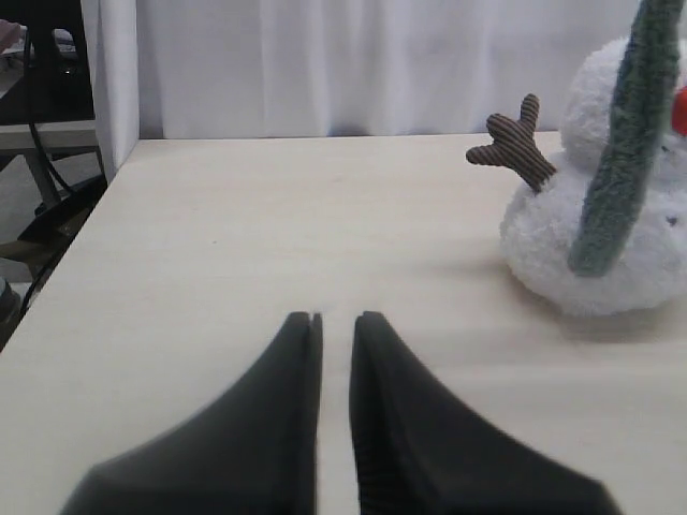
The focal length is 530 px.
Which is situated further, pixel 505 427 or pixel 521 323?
pixel 521 323

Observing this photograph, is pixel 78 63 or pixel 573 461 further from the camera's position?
pixel 78 63

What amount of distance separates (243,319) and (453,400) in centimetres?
32.8

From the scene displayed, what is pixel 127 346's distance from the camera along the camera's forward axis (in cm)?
37.3

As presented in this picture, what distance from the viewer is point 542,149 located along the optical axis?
0.633 metres

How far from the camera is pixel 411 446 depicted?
2.55 inches

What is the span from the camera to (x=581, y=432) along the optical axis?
1.017 ft

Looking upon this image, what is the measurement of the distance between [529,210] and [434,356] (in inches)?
4.88

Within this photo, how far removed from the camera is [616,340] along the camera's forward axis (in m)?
0.370

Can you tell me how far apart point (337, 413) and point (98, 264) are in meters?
0.258

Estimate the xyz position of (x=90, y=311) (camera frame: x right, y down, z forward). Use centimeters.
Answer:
(-19.0, 5.9, 40.4)

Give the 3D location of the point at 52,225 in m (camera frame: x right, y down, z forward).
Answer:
(-0.756, -0.021, 1.395)

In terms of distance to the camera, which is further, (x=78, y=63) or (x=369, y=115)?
(x=78, y=63)

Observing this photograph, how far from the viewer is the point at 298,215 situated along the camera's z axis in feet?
1.693

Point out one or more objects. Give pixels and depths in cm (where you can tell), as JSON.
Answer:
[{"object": "scarf", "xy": [623, 140]}, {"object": "snowman", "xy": [546, 247], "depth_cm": 36.1}]

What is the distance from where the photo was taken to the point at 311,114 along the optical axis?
2.163ft

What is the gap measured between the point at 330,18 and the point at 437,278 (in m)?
0.341

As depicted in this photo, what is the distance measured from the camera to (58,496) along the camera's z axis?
11.09 inches
